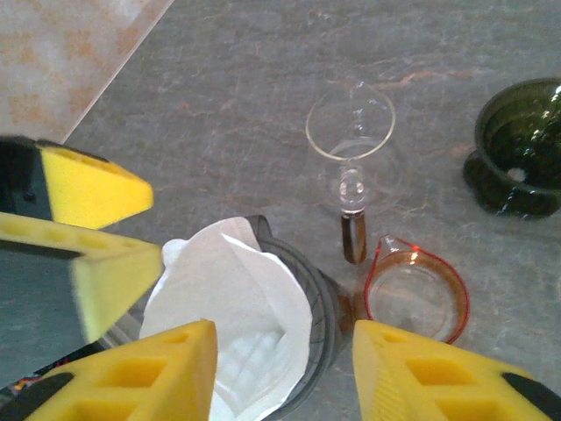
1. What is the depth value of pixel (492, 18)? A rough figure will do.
Approximately 41 centimetres
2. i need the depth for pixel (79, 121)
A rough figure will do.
Approximately 57 centimetres
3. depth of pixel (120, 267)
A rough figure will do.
Approximately 13 centimetres
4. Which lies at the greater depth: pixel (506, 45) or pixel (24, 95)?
Pixel (24, 95)
